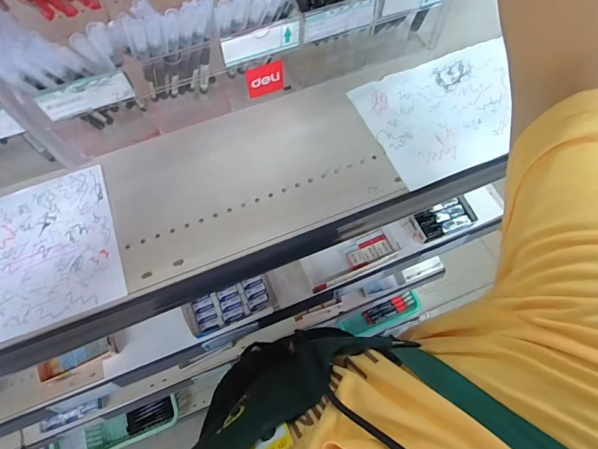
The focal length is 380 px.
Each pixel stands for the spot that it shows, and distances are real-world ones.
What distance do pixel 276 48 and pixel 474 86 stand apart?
0.231 meters

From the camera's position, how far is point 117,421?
121.7 cm

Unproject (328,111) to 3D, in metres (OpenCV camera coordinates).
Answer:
(0.033, -0.125, 0.426)

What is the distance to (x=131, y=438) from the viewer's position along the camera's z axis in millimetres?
1222

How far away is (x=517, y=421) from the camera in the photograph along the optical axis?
21.2 centimetres

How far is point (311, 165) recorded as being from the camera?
399mm

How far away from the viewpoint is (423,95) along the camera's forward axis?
0.433 m

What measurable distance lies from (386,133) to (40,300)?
37.1 centimetres

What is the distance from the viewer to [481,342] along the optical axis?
0.837 feet

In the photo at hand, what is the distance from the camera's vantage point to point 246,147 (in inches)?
15.82

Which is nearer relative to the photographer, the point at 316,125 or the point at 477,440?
the point at 477,440

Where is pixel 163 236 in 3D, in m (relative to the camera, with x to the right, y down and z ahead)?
(-0.130, 0.011, 0.368)

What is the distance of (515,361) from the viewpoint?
0.724 feet

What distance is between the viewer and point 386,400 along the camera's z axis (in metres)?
0.273

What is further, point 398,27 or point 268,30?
point 398,27

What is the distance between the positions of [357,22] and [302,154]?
143 millimetres

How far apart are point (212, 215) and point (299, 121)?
0.140 meters

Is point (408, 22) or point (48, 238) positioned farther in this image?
point (408, 22)

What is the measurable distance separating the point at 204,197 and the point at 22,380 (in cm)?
50.4

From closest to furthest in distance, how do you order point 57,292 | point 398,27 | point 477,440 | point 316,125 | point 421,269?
point 477,440
point 57,292
point 316,125
point 398,27
point 421,269

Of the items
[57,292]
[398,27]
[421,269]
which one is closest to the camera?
[57,292]

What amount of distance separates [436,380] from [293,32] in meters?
0.325

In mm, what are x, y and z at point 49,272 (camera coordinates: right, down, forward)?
(-230, 45, 354)
